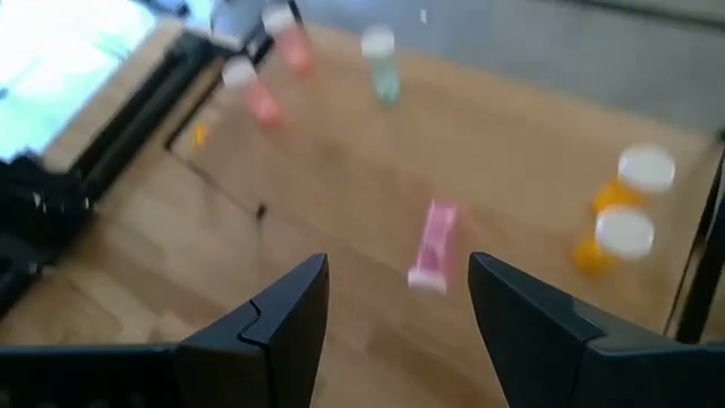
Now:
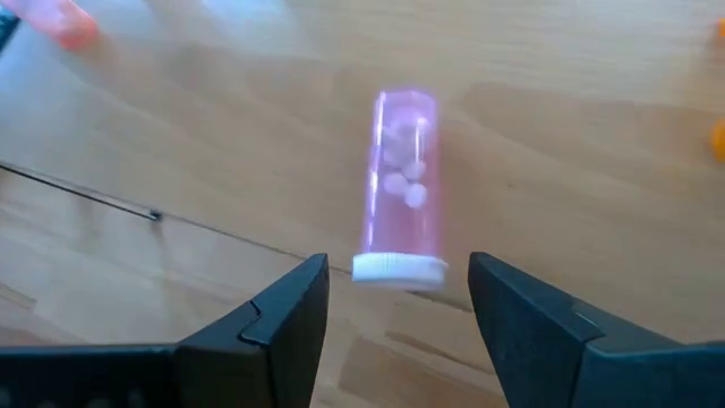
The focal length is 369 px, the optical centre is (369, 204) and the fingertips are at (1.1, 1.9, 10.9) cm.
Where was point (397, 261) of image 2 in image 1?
[428, 277]
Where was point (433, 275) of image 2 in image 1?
[443, 288]
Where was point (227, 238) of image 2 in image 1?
[311, 239]
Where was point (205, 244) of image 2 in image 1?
[291, 238]
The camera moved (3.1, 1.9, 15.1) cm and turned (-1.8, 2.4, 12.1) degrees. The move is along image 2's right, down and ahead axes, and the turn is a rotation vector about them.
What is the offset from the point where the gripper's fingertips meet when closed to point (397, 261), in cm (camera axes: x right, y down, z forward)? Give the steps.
Match in image 1: (428, 277)
Lens distortion: small
With the camera's turn undone = (428, 277) rotated by (1.8, -2.4, -12.1) degrees = (425, 252)
Shift in x = 425 - 397 = 28 px
Pixels from centre = 425 - 369 = 56 px
Depth = (focal length × move right - pixels from centre × move ahead) / shift = (369 × 3.1 - 56 × 15.1) / 28 = (1143.9 - 845.6) / 28 = 298.3 / 28 = 10.7 cm
Right of the camera = (x - centre x) × depth / focal length = (397 - 369) × 10.7 / 369 = 0.8 cm
Down from the camera = (y - centre y) × depth / focal length = (261 - 204) × 10.7 / 369 = 1.7 cm
Offset = (right, down, depth) - fingertips = (0.8, 1.7, 10.7) - (1.1, 1.9, 10.9) = (-0.3, -0.2, -0.2) cm
Would the fingertips close on that exact spot? yes
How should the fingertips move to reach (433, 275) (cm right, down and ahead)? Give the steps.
Match in image 1: (443, 288)
Lens distortion: small, but the parallax is too slight for a reliable depth
Estimated depth ≈ 10.2 cm
Right of the camera = (x - centre x) × depth / focal length = (433 - 369) × 10.2 / 369 = 1.8 cm
Down from the camera = (y - centre y) × depth / focal length = (275 - 204) × 10.2 / 369 = 2.0 cm
Offset = (right, down, depth) - fingertips = (1.8, 2.0, 10.2) - (1.1, 1.9, 10.9) = (0.7, 0.1, -0.7) cm
Would the fingertips close on that exact spot? yes
